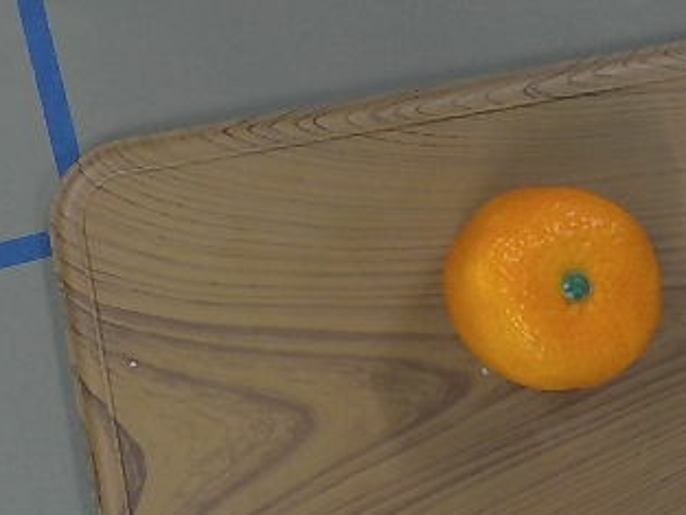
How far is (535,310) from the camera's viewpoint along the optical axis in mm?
333

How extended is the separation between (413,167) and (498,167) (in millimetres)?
32

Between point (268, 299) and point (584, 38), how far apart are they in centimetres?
16.0

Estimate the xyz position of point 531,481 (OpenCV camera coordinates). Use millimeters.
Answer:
(68, 81, 386)

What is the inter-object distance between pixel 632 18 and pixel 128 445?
25.4 centimetres

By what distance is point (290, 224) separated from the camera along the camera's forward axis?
37.8 centimetres

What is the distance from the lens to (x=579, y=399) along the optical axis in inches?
15.28

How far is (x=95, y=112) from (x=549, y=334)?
0.612ft

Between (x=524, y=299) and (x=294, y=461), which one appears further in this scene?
(x=294, y=461)

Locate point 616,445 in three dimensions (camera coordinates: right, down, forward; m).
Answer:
(0.100, 0.068, 0.389)

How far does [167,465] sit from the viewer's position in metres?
0.377

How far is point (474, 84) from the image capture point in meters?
0.390

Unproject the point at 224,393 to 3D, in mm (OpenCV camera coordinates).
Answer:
(-44, 50, 376)

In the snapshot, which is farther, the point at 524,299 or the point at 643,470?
the point at 643,470

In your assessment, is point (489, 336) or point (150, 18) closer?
point (489, 336)

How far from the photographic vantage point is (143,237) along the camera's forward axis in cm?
37.3

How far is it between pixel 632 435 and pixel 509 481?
48 mm

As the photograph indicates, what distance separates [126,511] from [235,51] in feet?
0.586

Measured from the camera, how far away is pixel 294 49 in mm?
392

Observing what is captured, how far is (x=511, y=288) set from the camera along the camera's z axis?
335 millimetres

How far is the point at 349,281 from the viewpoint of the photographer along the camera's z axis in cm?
38.0
